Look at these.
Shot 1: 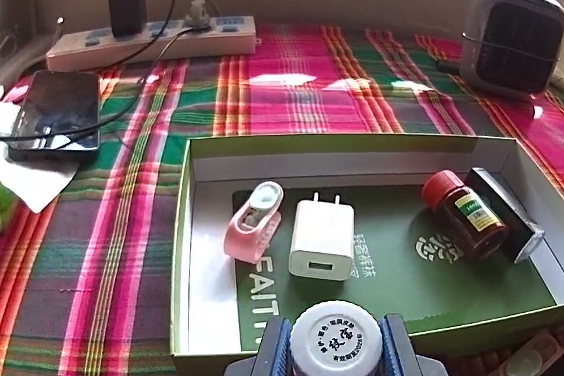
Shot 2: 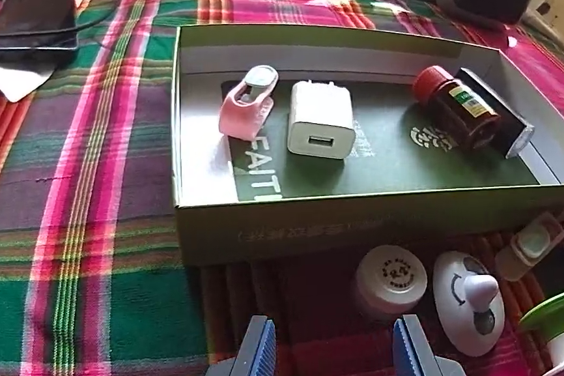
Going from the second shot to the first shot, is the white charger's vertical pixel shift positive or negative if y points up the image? Negative.
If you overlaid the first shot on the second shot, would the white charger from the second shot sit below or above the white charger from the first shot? Above.
